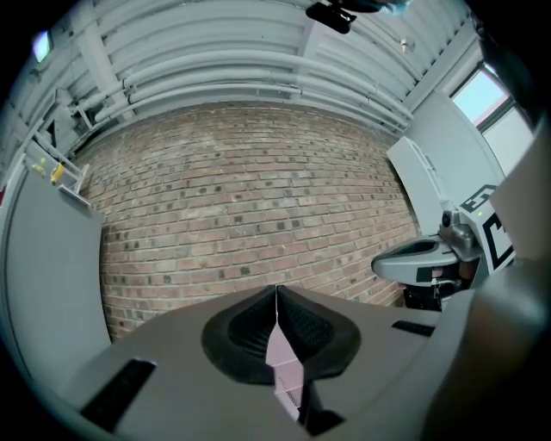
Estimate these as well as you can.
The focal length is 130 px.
Q1. how far away is point (x=380, y=211) from the camera in this shot
Tell me briefly.
A1. It's 77.8 cm away.

Q2. Please give distance of point (x=211, y=124) from point (x=298, y=295). Tell me briefly.
A2. It's about 111.3 cm.

Q3. At what distance from the camera does point (x=174, y=160) appear? Tell me briefly.
A3. Depth: 61.8 cm.

Q4. Is it more than 4 cm from the camera to point (x=298, y=295)? True or false?
A4. True.

